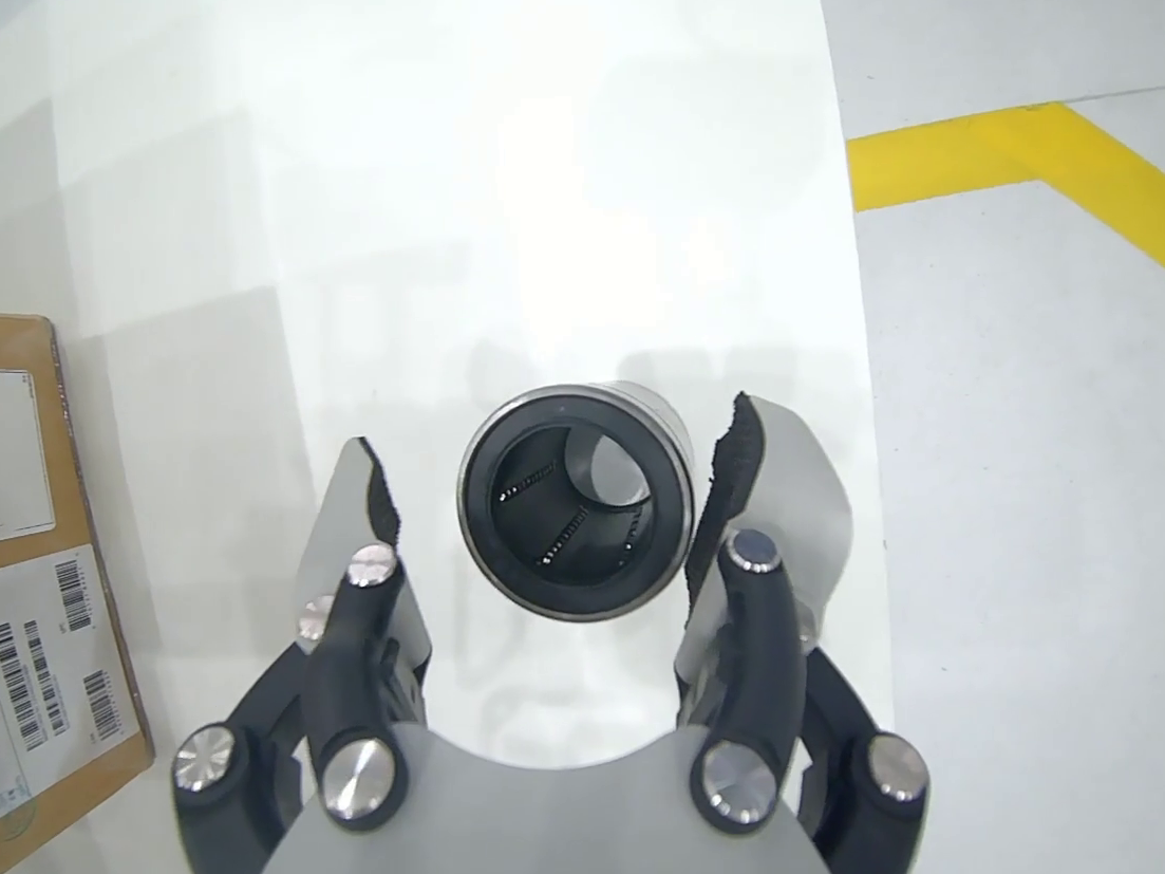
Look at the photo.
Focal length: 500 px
How far is the linear bearing from me, looking through this camera?
Answer:
about 15.4 cm
For a 2.2 cm opening, is the linear bearing narrow enough?
Answer:
no
